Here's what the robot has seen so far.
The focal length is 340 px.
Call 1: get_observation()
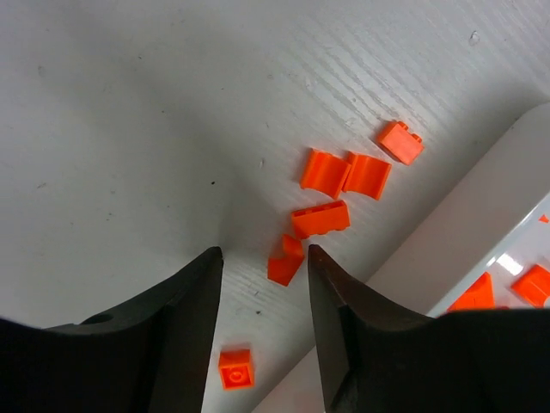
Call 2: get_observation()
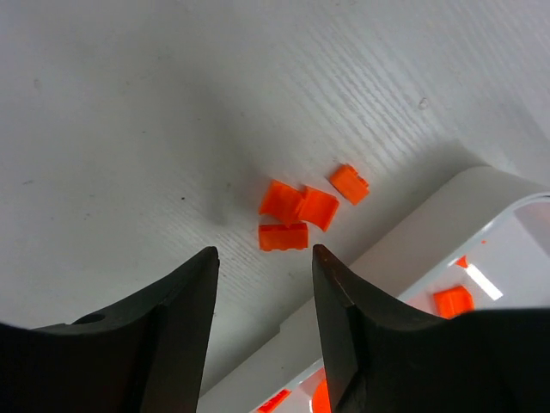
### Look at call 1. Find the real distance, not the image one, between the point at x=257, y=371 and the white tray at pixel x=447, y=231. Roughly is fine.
The vector from the point at x=257, y=371 to the white tray at pixel x=447, y=231 has a length of 115 mm.

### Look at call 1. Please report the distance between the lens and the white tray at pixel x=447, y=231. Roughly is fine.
The white tray at pixel x=447, y=231 sits 132 mm from the camera.

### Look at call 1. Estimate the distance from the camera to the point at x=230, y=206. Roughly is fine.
From where the picture was taken, the point at x=230, y=206 is about 146 mm away.

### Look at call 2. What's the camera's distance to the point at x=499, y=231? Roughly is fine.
Looking through the camera, the point at x=499, y=231 is about 164 mm away.

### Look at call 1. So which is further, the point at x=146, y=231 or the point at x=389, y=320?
Of the point at x=146, y=231 and the point at x=389, y=320, the one sitting further away is the point at x=146, y=231.

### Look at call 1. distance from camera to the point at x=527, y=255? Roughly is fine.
Looking through the camera, the point at x=527, y=255 is about 153 mm away.

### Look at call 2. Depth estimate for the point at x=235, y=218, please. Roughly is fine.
The distance from the camera to the point at x=235, y=218 is 165 mm.

